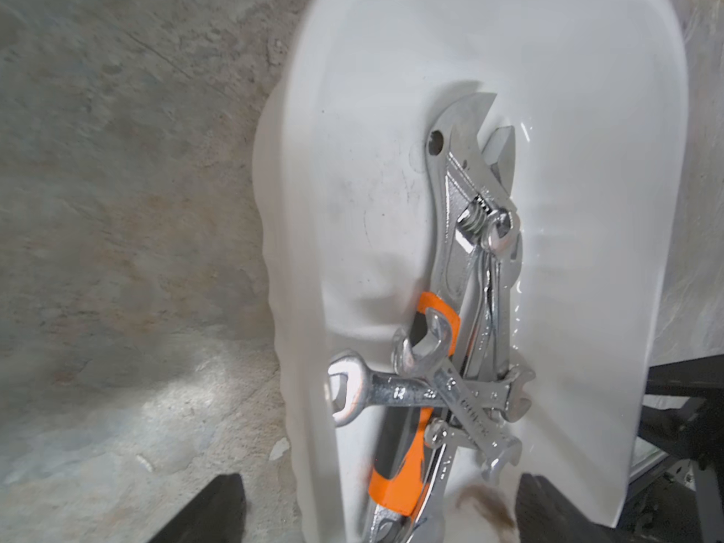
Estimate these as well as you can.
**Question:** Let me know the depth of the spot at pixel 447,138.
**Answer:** 14.8 centimetres.

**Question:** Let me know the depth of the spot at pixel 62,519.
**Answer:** 11.7 centimetres.

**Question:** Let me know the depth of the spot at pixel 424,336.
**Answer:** 15.8 centimetres.

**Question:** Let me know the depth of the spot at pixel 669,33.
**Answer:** 11.7 centimetres.

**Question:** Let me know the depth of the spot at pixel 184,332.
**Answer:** 12.3 centimetres.

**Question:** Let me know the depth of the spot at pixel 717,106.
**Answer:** 28.3 centimetres.

